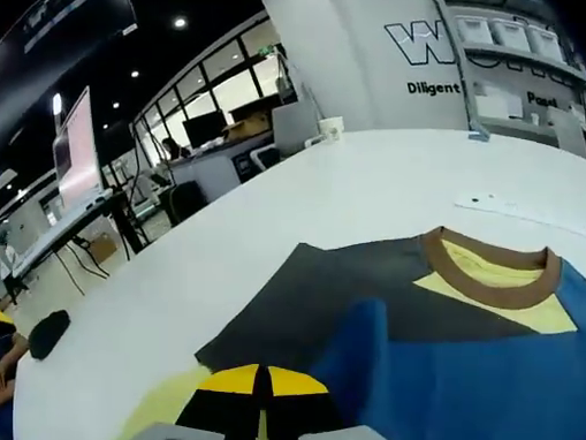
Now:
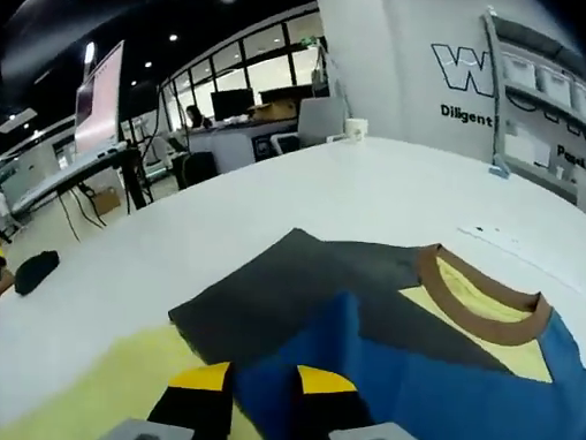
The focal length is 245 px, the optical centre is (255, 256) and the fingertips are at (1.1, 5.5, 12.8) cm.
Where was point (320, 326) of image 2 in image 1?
[344, 339]
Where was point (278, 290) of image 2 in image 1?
[296, 312]
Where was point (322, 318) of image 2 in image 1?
[344, 330]
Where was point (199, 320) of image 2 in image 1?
[227, 357]
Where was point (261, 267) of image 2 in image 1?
[275, 291]
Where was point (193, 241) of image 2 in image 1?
[199, 276]
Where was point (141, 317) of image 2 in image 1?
[166, 361]
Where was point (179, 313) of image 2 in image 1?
[205, 354]
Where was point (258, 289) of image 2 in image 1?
[276, 315]
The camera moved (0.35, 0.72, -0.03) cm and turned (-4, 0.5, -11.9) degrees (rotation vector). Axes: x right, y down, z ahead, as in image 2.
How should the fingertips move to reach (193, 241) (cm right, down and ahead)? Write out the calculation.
Match in image 1: (199, 276)
Lens distortion: small
With the camera's turn undone = (199, 276) rotated by (4, -0.5, 11.9) degrees = (196, 247)
Disparity in y = 247 - 241 = 6 px, too small to triangulate
Depth by eye ≈ 27.7 cm
Right of the camera = (x - centre x) × depth / focal length = (193 - 255) × 27.7 / 245 = -7.0 cm
Down from the camera = (y - centre y) × depth / focal length = (241 - 256) × 27.7 / 245 = -1.7 cm
From the fingertips = (right, down, depth) - fingertips = (-7.0, -1.7, 27.7) - (1.1, 5.5, 12.8) = (-8.1, -7.2, 14.9) cm
Between the fingers? no
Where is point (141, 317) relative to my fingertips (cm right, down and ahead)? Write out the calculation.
Match in image 1: (166, 361)
Lens distortion: too large to triangulate
Depth by eye ≈ 18.3 cm
Right of the camera ≈ -9.5 cm
Down from the camera ≈ 5.1 cm
From the fingertips = (right, down, depth) - fingertips = (-9.5, 5.1, 18.3) - (1.1, 5.5, 12.8) = (-10.6, -0.4, 5.5) cm
Between the fingers? no
